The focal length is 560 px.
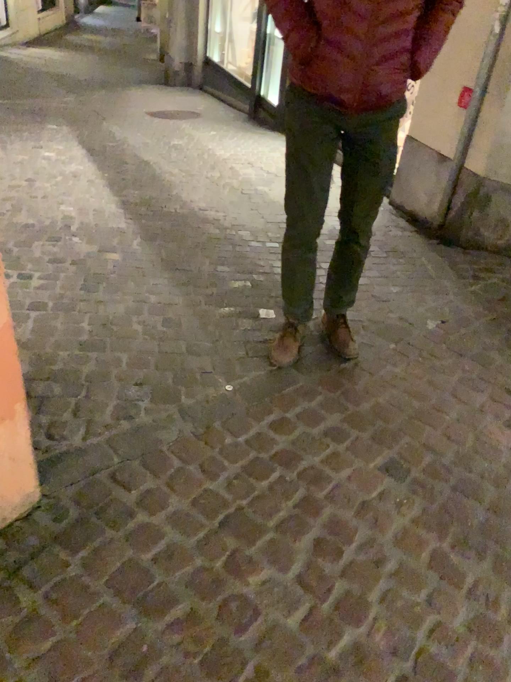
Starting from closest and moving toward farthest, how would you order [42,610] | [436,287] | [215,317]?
[42,610] → [215,317] → [436,287]

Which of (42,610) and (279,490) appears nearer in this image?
(42,610)

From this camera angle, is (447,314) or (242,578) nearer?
(242,578)

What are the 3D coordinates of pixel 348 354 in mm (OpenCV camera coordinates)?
(387, 85, 2301)

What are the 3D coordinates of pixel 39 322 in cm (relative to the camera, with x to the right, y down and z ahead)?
(-87, -5, 228)

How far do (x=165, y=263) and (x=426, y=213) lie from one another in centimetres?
192

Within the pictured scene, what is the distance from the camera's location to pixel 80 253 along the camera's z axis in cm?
299

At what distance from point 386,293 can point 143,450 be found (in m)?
1.65

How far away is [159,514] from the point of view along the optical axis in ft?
4.94

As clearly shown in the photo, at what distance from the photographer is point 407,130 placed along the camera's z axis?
13.5ft

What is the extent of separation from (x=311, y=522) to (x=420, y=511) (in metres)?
0.34

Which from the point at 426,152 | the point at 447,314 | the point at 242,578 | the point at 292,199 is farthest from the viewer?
the point at 426,152

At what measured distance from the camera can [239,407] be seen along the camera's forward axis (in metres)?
1.94

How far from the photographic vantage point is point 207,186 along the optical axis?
446 cm

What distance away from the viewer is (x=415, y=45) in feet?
5.72

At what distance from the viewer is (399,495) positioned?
1.69m

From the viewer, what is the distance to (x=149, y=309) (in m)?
2.48

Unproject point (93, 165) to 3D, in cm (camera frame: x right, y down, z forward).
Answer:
(-139, -144, 480)

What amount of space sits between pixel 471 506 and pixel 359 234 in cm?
102

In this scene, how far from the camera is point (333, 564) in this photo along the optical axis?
1.45 meters

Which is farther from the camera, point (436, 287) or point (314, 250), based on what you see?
point (436, 287)

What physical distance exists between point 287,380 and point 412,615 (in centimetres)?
94

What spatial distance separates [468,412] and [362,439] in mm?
479
